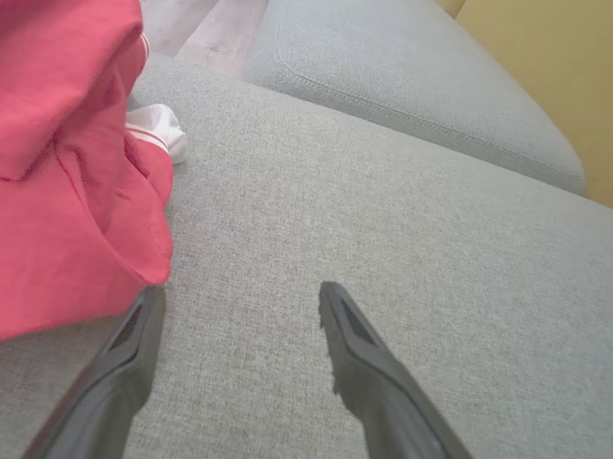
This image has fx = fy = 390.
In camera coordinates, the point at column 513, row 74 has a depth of 104.4 centimeters.
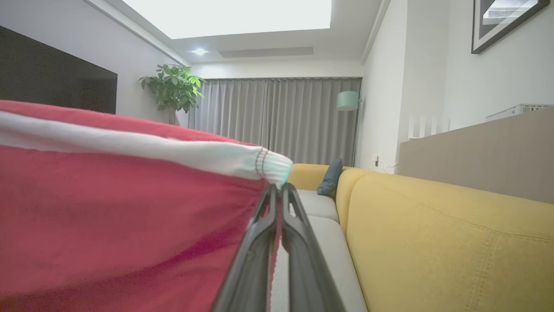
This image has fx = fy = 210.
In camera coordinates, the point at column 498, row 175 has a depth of 59.1 centimeters.
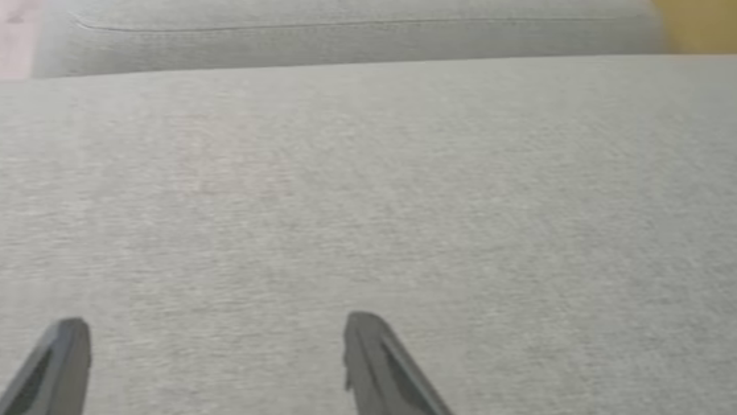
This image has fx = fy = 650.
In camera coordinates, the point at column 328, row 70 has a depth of 36.4 centimeters.
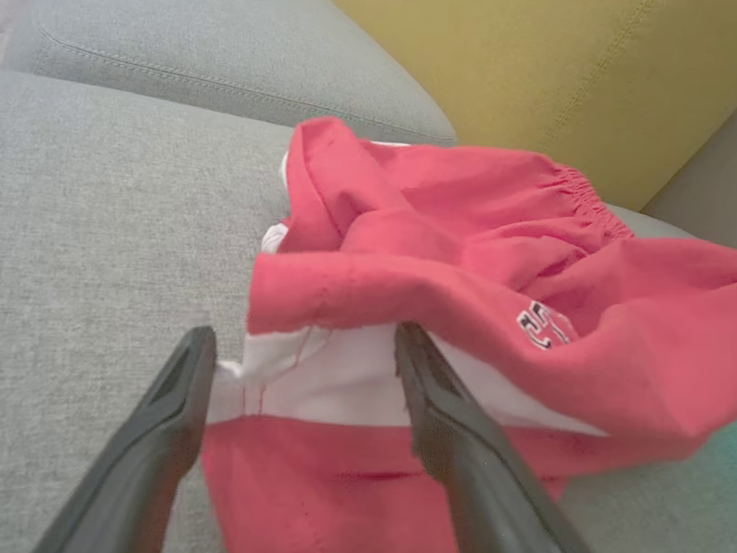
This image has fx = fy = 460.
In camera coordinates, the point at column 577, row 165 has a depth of 65.9 centimeters.
